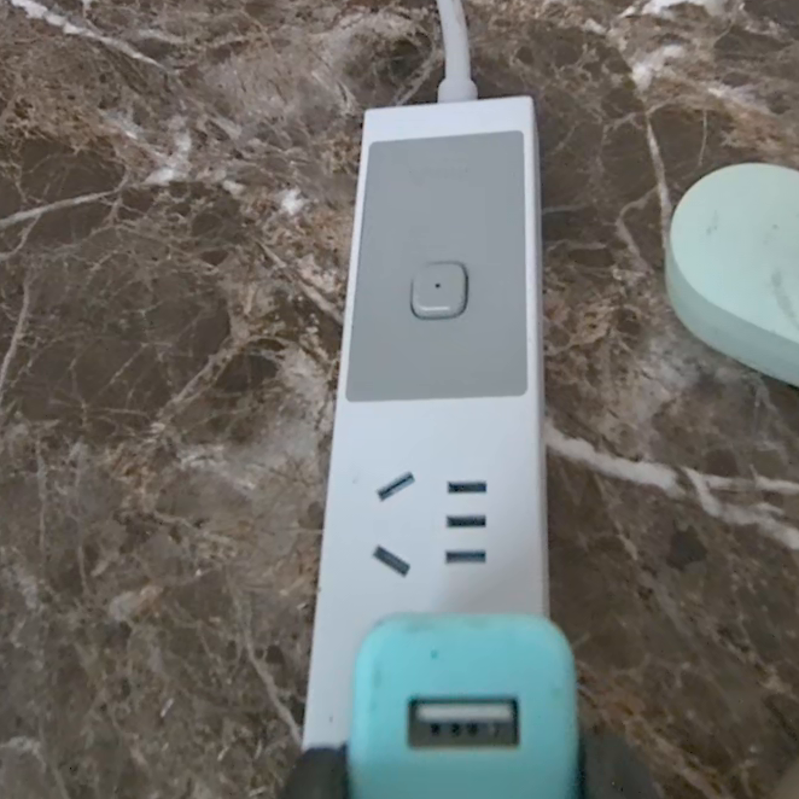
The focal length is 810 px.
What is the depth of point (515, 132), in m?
0.195
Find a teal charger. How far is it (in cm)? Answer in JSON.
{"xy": [464, 727], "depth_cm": 9.1}
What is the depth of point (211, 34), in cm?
27.3
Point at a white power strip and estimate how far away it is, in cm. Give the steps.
Position in the image: (432, 495)
Endpoints: (336, 414), (541, 434)
Apparent span = sqrt((541 - 336)**2 + (434 - 414)**2) = 206 px
True span ~ 4.3 cm
Depth = focal length * true span / apparent span = 810 * 4.3 / 206 = 16.9 cm
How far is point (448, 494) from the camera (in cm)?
15.8
